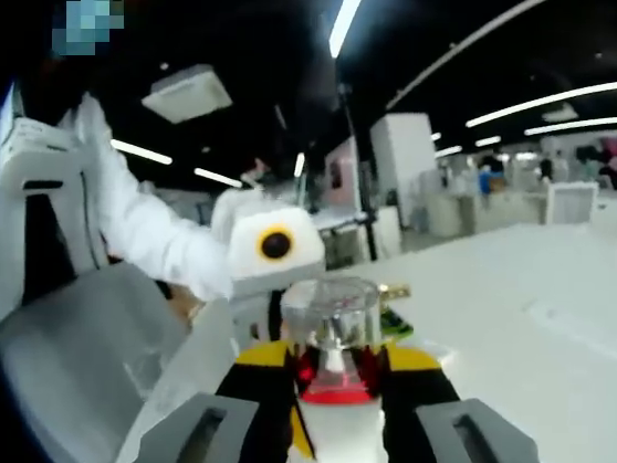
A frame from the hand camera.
Input: how far apart pixel (511, 351) and pixel (377, 383)
Use cm.
Output: 24.5 centimetres.
Input: Pixel (461, 295) — depth, in cm?
Output: 34.7 centimetres.
Input: Check: pixel (511, 351) nearer than 10 centimetres to camera?
Output: No.
Input: Which is nearer to us in this shot, pixel (445, 174) or pixel (513, 375)?
Output: Pixel (513, 375).
